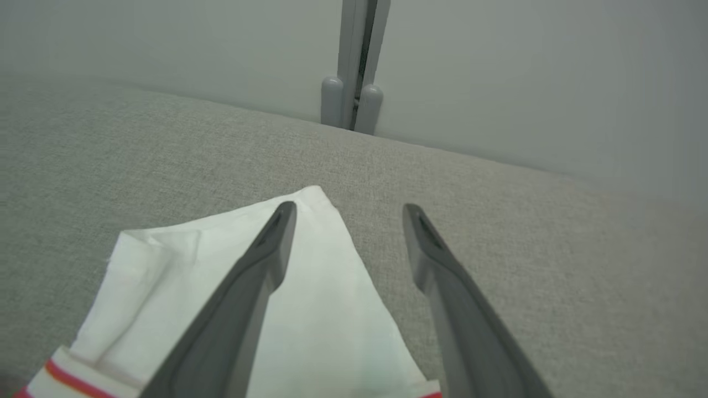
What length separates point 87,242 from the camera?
14.9 cm

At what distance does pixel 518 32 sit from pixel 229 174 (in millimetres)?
397

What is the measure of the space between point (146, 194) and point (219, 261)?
0.077 m

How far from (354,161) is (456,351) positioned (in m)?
0.181

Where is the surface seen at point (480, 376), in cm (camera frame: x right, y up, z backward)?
(2.7, -3.8, -5.5)

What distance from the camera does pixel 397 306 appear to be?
14.9cm

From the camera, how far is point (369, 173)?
0.223 meters

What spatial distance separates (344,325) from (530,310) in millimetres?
112

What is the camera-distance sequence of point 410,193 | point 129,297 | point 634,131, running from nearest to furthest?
point 129,297 → point 410,193 → point 634,131

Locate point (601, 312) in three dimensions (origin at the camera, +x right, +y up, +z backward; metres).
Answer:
(0.159, -0.075, -0.166)

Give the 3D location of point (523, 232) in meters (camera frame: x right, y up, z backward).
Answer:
(0.127, -0.028, -0.200)

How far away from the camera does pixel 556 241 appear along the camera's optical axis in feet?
0.656

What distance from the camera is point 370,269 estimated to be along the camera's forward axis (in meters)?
0.160

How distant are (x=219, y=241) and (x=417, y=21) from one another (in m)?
0.366

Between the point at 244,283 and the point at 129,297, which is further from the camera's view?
the point at 129,297

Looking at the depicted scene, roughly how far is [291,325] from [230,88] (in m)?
0.498

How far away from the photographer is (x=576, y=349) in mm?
149

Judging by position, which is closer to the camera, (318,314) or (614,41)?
(318,314)

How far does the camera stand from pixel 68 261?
140mm

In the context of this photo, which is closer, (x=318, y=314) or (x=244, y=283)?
(x=244, y=283)

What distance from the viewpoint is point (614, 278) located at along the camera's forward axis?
7.28 inches

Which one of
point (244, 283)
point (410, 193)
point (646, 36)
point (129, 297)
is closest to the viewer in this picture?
point (244, 283)

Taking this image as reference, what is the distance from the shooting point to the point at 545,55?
1.203 feet
